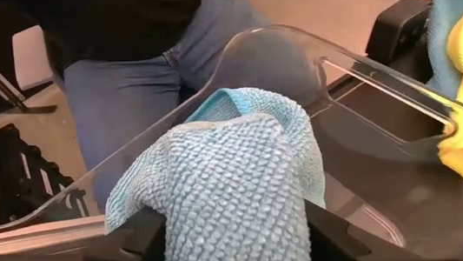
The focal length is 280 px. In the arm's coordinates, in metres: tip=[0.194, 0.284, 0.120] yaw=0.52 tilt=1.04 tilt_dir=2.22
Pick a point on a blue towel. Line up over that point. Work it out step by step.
Blue towel: at (227, 182)
Where the gripper would land: (230, 197)
Gap right in the picture ≈ 0.004 m
Gap up in the picture ≈ -0.014 m (measured parallel to the ground, though from here the point appears above the landing spot)
Picture right, in the arm's axes = (cos(yaw), sin(yaw)) = (cos(0.52), sin(0.52)) = (0.868, 0.497)
Picture up, in the arm's axes = (-sin(yaw), cos(yaw)) = (-0.497, 0.868)
Move = gap right · picture right + gap up · picture up = 0.004 · (0.868, 0.497) + (-0.014) · (-0.497, 0.868) = (0.010, -0.010) m
Target = tip + move = (0.194, 0.284) + (0.010, -0.010) = (0.204, 0.274) m
Distance to move = √(0.010² + (-0.010)²) = 0.014 m
Lined up before the move (within 0.02 m)? 0.014 < 0.02, so yes
